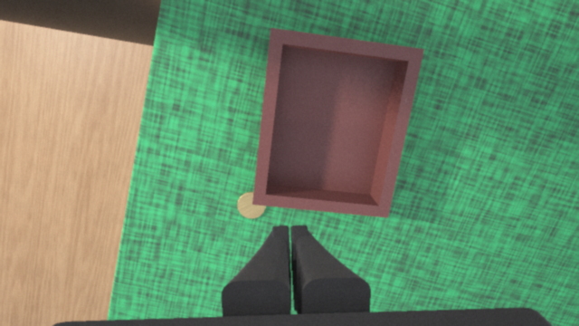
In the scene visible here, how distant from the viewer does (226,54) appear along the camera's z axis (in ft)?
0.758

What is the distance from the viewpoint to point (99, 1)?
0.360 metres

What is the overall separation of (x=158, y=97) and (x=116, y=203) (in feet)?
2.468

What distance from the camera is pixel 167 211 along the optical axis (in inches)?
10.17

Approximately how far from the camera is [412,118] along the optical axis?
249 mm

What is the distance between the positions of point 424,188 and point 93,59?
802mm

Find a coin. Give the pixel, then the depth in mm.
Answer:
(248, 207), 258 mm

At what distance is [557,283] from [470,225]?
99 millimetres

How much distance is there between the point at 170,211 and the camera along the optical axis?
25.8 centimetres

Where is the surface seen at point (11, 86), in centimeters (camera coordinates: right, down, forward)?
(-63.7, -17.5, 79.9)

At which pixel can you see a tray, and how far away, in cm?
[333, 122], 24.4 cm

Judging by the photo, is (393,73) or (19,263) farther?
(19,263)

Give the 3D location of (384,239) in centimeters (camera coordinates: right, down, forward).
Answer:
(7.4, 6.0, 27.3)

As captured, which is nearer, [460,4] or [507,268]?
[460,4]

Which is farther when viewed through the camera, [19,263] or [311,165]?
[19,263]

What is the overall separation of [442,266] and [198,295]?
19.8cm

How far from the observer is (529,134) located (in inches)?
10.08

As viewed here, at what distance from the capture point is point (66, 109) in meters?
0.818

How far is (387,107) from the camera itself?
0.794ft
